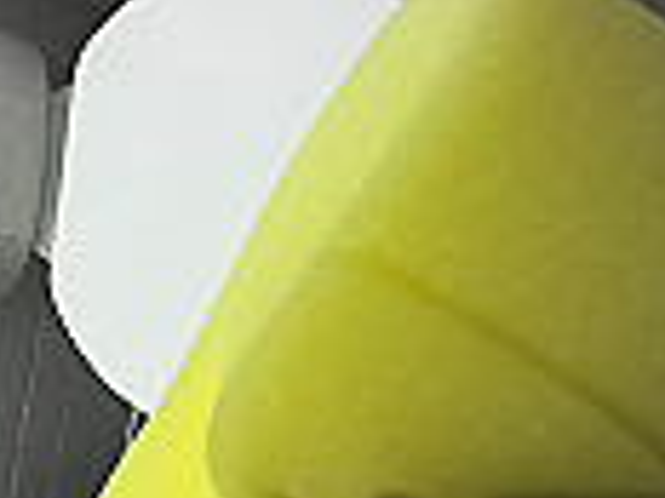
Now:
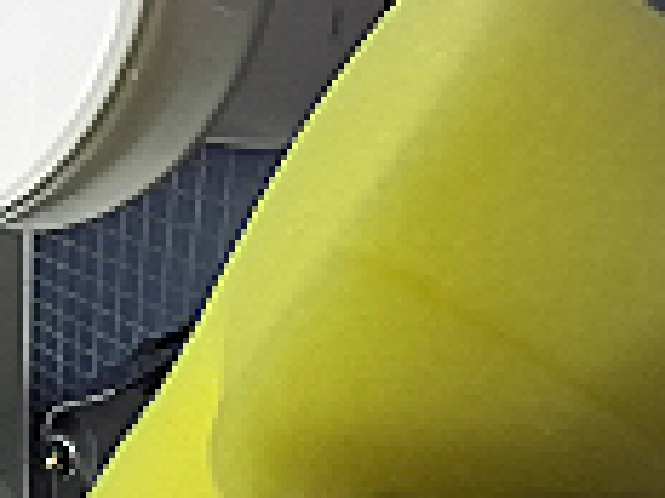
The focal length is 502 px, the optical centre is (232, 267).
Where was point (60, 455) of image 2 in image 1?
out of view
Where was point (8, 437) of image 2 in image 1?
out of view
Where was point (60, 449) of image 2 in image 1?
out of view
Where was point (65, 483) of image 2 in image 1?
out of view
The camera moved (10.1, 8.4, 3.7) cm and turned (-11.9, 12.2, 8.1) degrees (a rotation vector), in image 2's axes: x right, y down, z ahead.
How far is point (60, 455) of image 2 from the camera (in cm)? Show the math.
Match in image 1: out of view, so can't triangulate
Depth by eye ≈ 59.7 cm
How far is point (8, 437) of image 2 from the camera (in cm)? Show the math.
Match in image 1: out of view, so can't triangulate
Depth by eye ≈ 117.7 cm
